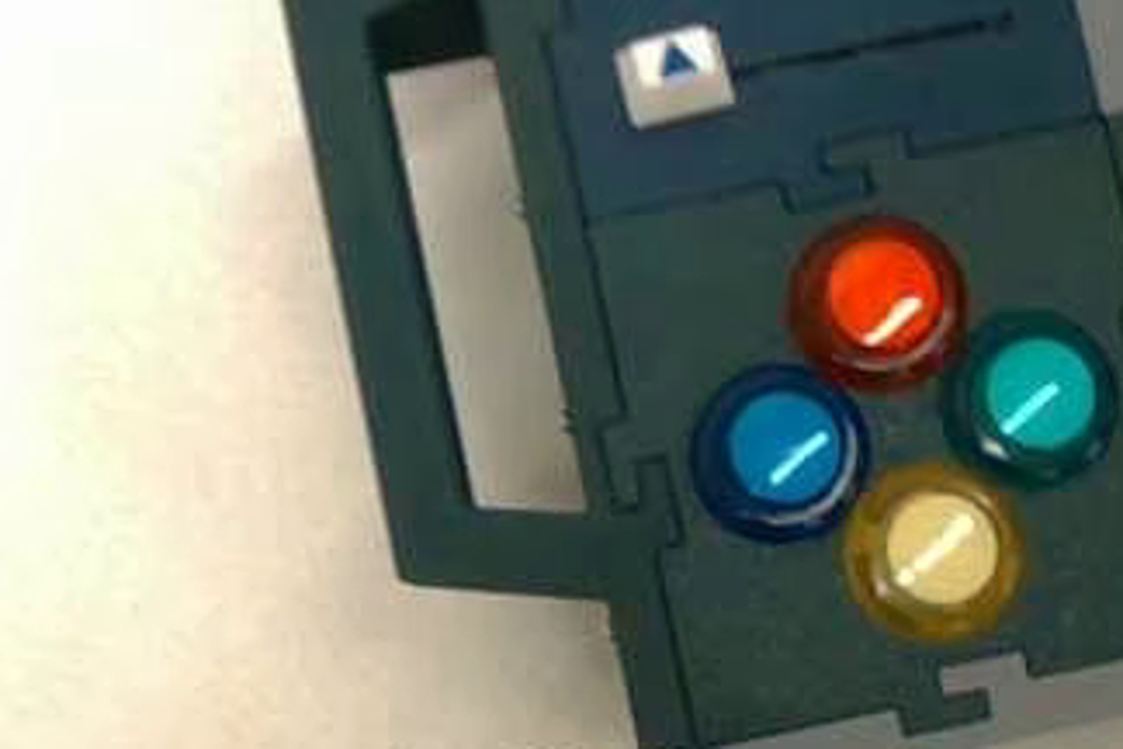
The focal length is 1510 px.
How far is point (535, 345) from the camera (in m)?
0.369
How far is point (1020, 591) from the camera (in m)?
0.279
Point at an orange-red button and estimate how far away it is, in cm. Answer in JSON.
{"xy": [878, 289], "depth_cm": 27.4}
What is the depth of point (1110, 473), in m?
0.281
